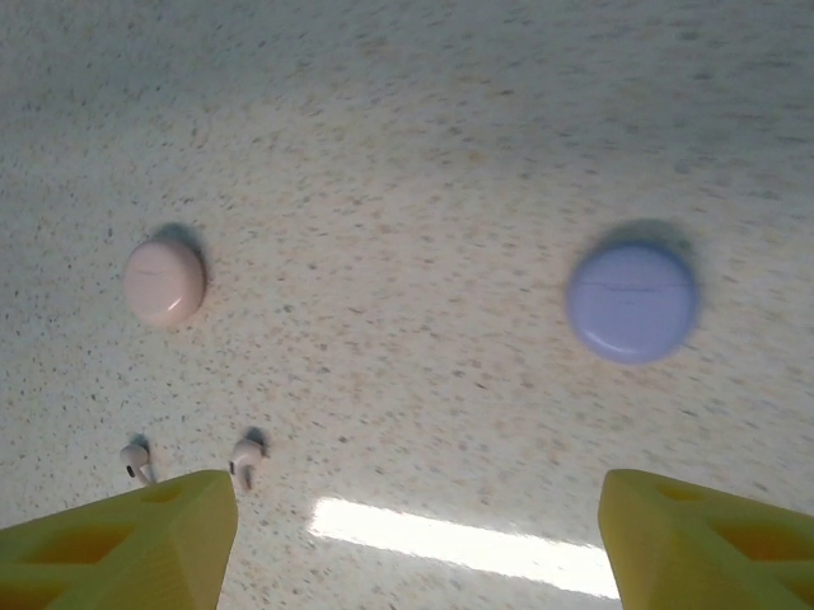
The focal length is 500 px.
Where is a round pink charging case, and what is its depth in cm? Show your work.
Pixel: (164, 280)
Edges: (154, 326), (174, 239)
Span in the image = √((174 − 154)² + (326 − 239)²) = 89 px
True span ≈ 4.9 cm
Distance = focal length × true span ÷ span in the image = 500 × 4.9 ÷ 89 = 27.5 cm
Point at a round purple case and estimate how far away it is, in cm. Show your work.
Pixel: (632, 304)
Edges: (632, 243), (632, 364)
Span in the image = 364 − 243 = 121 px
True span ≈ 4.7 cm
Distance = focal length × true span ÷ span in the image = 500 × 4.7 ÷ 121 = 19.4 cm
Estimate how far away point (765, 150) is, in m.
0.191
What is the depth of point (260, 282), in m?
0.270
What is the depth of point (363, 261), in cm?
24.9
